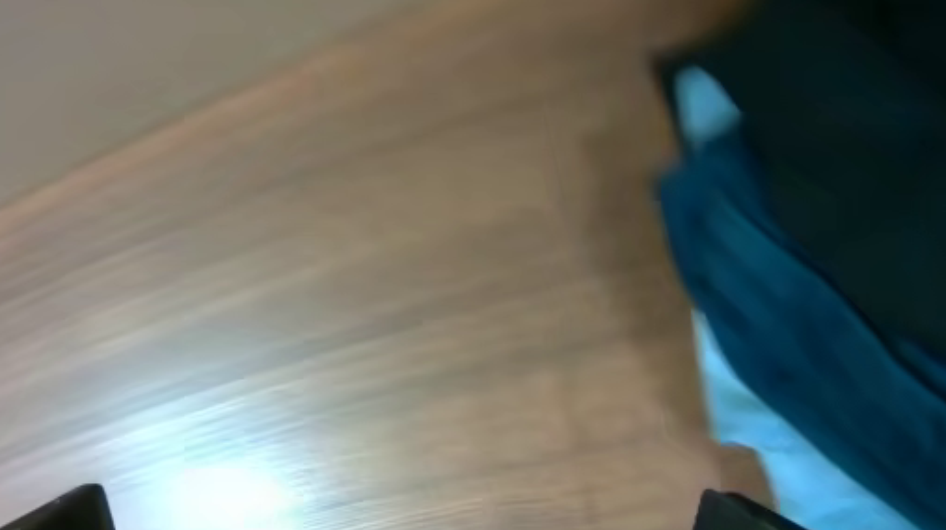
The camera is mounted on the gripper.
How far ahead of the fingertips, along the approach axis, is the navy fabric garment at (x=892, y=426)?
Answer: roughly 11.2 centimeters
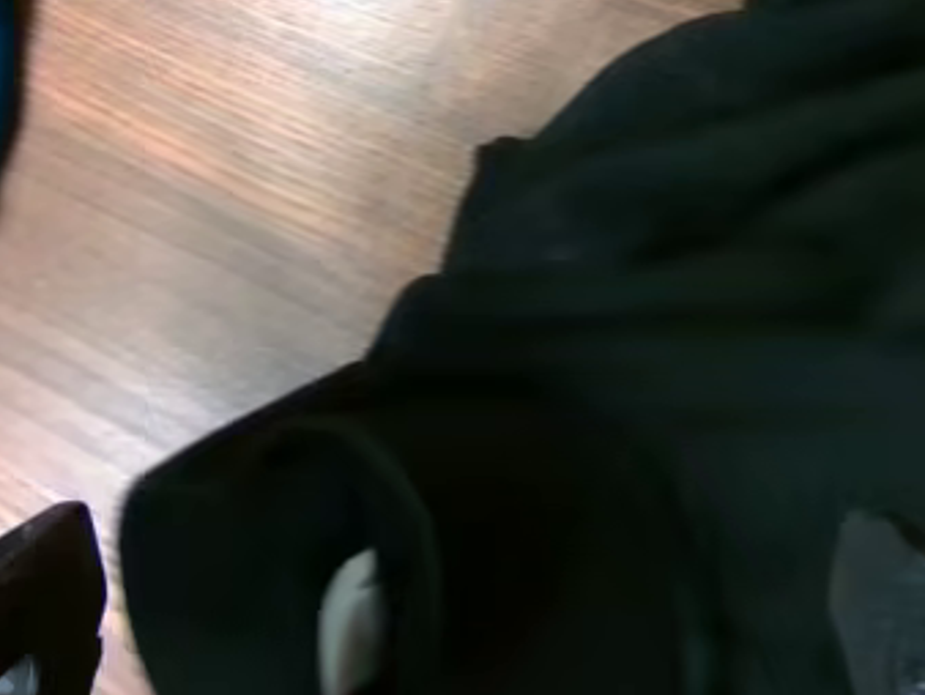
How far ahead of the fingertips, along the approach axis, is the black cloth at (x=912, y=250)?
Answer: roughly 7.8 centimeters
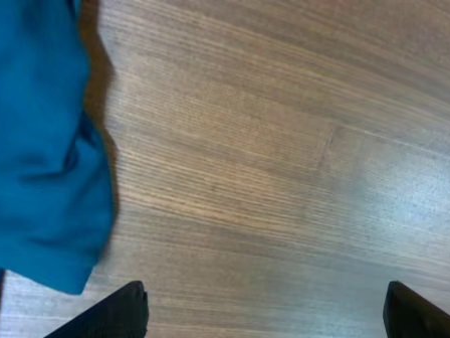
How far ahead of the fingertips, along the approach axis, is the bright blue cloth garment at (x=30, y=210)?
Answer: roughly 8.8 centimeters
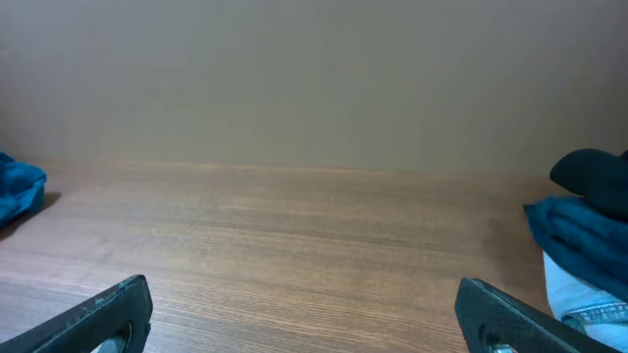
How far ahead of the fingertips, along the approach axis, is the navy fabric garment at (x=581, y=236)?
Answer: roughly 16.9 centimeters
